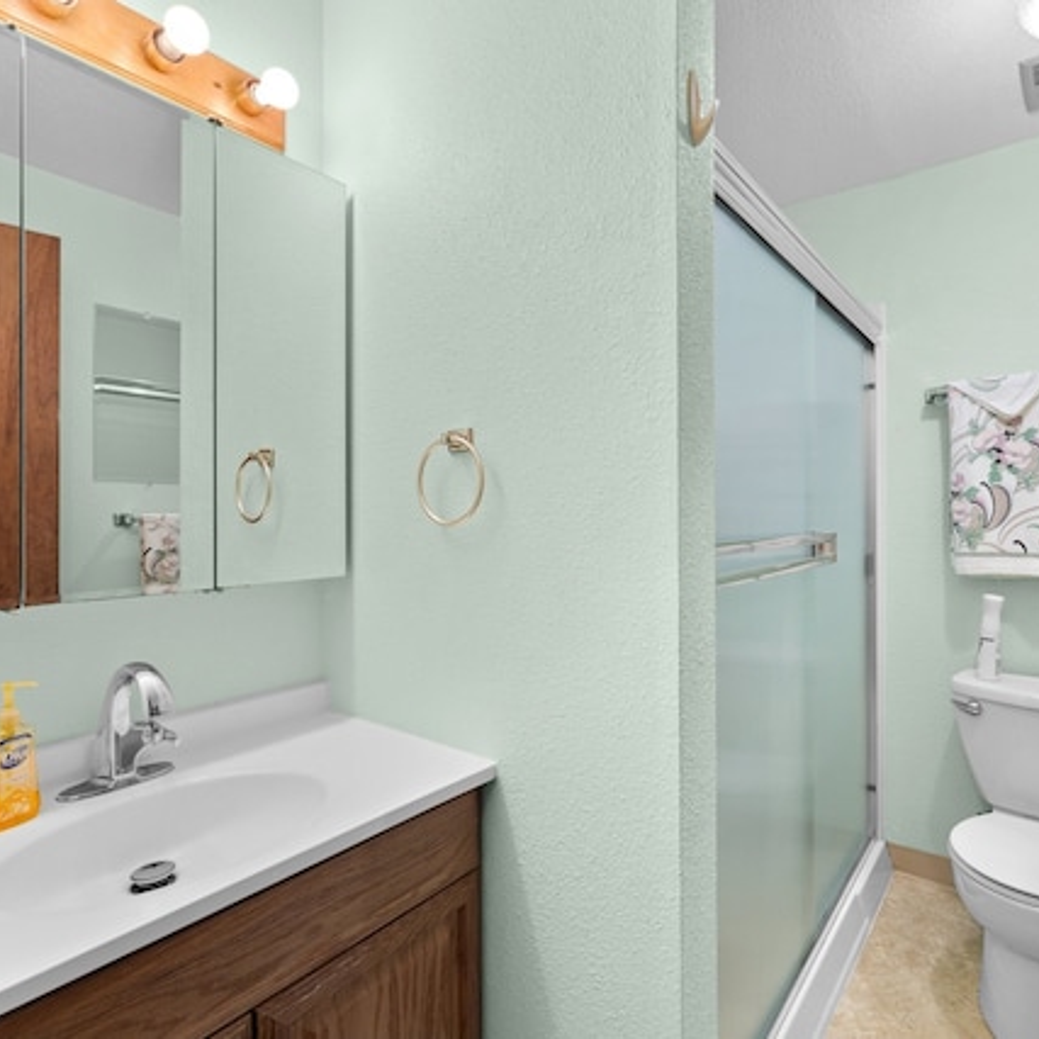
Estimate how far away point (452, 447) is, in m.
1.051
